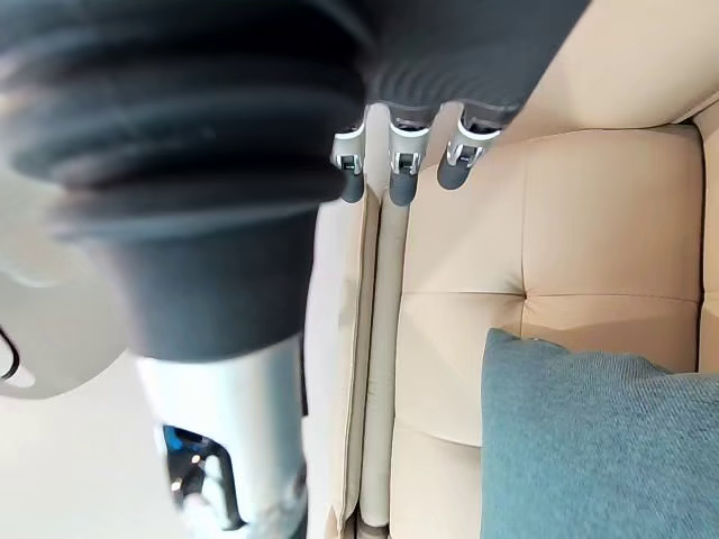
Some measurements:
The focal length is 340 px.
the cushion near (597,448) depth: 222 mm
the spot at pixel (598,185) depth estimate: 384 mm
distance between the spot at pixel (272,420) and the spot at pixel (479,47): 87 mm
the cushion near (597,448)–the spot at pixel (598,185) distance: 299 mm
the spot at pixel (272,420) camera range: 74 mm
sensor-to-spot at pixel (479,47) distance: 65 mm
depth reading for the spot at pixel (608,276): 374 mm
